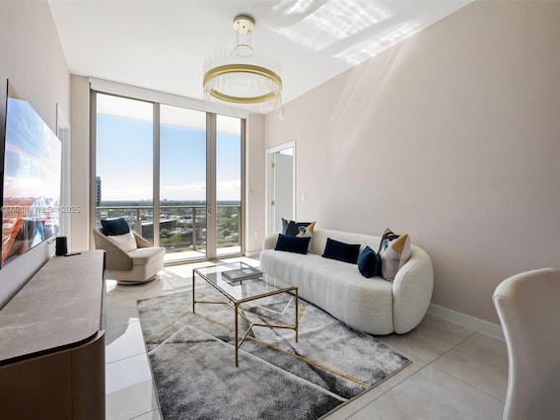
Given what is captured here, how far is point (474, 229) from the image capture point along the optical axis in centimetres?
254

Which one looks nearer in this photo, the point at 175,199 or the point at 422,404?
the point at 422,404

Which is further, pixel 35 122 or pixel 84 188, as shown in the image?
pixel 84 188

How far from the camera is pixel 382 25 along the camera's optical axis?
281 centimetres

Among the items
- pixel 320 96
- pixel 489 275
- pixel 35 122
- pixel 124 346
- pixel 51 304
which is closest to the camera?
pixel 51 304

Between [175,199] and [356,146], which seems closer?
[356,146]

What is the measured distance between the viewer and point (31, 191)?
155cm

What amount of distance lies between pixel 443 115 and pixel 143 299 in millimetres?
3831

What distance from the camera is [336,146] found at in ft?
12.9

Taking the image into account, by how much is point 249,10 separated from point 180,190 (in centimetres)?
314

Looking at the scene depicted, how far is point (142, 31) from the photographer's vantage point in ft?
9.29

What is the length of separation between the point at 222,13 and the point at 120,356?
3.19 meters

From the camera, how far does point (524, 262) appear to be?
2.26 m

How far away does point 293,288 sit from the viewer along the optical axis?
2.26m

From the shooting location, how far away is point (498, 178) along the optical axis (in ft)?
7.85

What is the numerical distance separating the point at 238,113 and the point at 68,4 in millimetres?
3091

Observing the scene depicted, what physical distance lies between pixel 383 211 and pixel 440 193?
0.68 m

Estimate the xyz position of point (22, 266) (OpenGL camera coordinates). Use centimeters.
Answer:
(-175, -38, -171)

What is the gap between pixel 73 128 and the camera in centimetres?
371

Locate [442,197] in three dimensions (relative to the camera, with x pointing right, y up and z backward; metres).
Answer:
(1.65, 0.13, -2.77)

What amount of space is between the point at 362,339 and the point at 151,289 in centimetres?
261

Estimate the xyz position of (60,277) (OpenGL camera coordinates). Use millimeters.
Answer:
(-1594, -490, -1841)

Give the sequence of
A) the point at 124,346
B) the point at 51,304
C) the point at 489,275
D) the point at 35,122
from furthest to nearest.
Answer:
the point at 489,275 > the point at 124,346 > the point at 35,122 > the point at 51,304
